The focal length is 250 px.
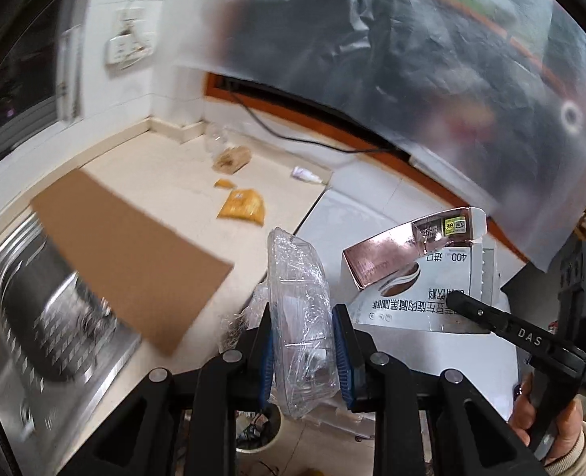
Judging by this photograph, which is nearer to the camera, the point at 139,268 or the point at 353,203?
the point at 139,268

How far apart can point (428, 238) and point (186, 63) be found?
55.0cm

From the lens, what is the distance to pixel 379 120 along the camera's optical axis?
1.350 feet

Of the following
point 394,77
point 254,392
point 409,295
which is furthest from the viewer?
point 394,77

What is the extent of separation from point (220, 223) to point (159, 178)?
0.197 m

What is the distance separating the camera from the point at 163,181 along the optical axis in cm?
46.4

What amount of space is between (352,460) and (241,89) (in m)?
1.373

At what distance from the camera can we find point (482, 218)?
165 millimetres

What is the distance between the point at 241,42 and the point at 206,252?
41.5 centimetres

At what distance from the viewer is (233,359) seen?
0.075m

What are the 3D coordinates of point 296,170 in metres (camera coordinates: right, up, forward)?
(0.007, 0.159, 0.565)

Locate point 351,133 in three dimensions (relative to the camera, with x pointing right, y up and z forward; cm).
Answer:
(12.5, 23.0, 49.8)

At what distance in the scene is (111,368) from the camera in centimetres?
21.0

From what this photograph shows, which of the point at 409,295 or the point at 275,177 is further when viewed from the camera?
the point at 275,177

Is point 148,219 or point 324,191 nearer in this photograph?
point 148,219

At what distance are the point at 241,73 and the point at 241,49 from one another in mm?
54

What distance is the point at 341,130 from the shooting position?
19.67 inches

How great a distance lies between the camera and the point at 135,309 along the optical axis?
0.269 meters

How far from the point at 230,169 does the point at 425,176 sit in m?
0.432

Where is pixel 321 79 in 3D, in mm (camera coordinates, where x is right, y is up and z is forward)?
(51, 303, 397)

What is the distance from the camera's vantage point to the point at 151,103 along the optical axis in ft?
1.834

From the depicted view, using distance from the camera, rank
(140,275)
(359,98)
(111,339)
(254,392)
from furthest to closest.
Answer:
(359,98) > (140,275) > (111,339) > (254,392)

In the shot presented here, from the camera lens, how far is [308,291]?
4.59 inches
